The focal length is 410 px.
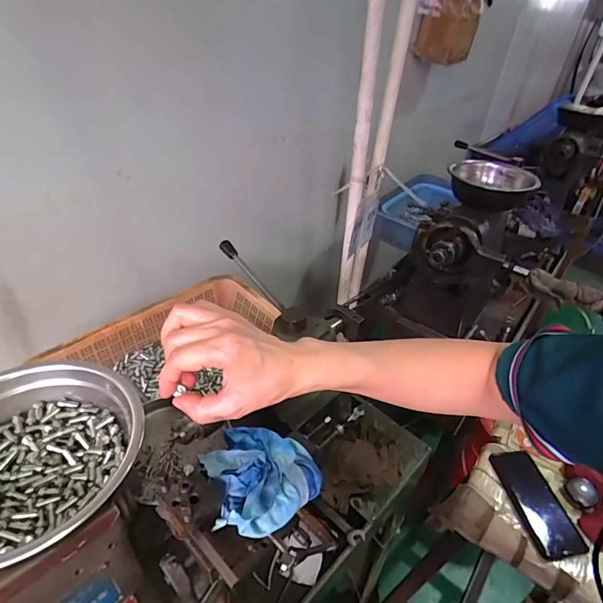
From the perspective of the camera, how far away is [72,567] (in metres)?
0.35

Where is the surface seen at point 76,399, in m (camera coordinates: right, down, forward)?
(-0.214, 0.093, 0.388)

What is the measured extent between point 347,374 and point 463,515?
45.5 centimetres

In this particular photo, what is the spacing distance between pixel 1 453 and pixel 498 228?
40.87 inches

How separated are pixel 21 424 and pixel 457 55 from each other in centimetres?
141.6

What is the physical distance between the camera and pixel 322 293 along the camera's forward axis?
1460mm

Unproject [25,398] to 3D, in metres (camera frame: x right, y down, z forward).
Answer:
(-0.256, 0.090, 0.380)

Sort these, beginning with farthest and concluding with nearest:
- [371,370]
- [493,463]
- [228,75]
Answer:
[228,75] → [493,463] → [371,370]

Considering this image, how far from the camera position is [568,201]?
4.926 feet

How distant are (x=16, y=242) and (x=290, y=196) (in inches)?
27.82

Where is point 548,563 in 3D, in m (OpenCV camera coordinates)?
(0.352, 0.373, 0.584)

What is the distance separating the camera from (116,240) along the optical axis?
0.79 metres

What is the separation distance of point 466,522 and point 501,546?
0.171ft

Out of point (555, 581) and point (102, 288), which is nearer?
point (555, 581)

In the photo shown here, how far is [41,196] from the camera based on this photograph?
2.118 ft

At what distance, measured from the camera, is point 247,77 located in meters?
0.83

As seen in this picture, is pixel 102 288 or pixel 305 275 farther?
pixel 305 275

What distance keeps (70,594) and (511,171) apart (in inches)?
40.19

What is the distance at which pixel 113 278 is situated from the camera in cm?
83.8

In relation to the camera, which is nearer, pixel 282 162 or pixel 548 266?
pixel 282 162

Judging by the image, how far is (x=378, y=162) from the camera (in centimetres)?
80.3

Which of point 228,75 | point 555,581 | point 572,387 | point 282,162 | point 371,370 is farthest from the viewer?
point 282,162

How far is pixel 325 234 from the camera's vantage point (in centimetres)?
132.8
